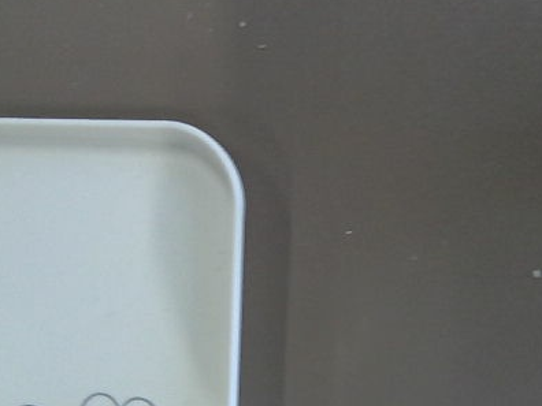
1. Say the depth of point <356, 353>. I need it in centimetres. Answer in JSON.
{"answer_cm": 25.1}
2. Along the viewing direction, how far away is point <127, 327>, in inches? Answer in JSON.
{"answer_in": 11.2}
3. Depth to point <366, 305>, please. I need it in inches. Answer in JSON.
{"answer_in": 9.9}
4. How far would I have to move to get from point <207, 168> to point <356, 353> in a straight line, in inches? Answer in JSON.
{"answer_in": 3.9}
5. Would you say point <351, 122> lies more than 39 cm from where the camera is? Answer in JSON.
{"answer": false}
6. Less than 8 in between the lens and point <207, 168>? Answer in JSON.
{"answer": false}
